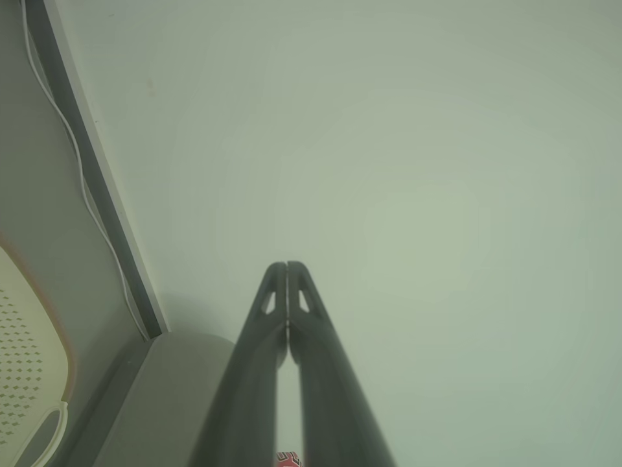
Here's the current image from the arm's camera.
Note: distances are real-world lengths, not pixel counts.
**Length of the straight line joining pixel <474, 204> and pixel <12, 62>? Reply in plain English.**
Straight-line distance, pixel <474, 204> to pixel <12, 62>: 98.6 cm.

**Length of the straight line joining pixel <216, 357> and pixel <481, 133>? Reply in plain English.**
Straight-line distance, pixel <216, 357> to pixel <481, 133>: 77.3 cm.

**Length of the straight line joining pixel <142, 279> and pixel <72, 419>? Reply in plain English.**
Straight-line distance, pixel <142, 279> to pixel <72, 419>: 36.3 cm.

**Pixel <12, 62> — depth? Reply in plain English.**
Pixel <12, 62> appears at a camera distance of 53.6 cm.

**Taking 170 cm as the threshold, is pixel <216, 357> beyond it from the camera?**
No.

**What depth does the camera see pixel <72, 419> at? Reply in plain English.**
The depth of pixel <72, 419> is 60.3 cm.

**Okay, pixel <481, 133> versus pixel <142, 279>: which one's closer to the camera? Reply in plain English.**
Looking at pixel <481, 133> and pixel <142, 279>, what sits nearer the lens is pixel <481, 133>.

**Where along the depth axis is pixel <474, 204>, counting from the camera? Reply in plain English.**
In this image, the depth of pixel <474, 204> is roughly 75.4 cm.

